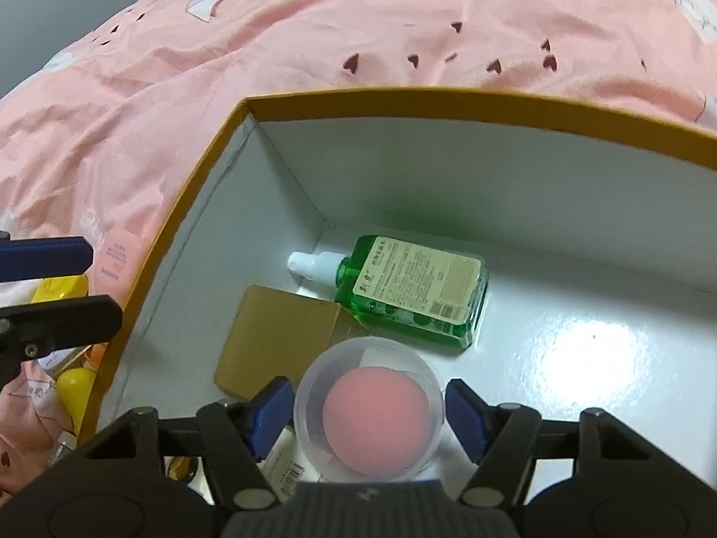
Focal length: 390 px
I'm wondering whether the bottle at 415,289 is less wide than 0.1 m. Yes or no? Yes
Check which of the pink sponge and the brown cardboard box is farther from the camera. The brown cardboard box
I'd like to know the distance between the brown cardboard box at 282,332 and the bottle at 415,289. Around 0.070 m
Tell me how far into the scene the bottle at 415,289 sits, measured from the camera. Around 0.198 m
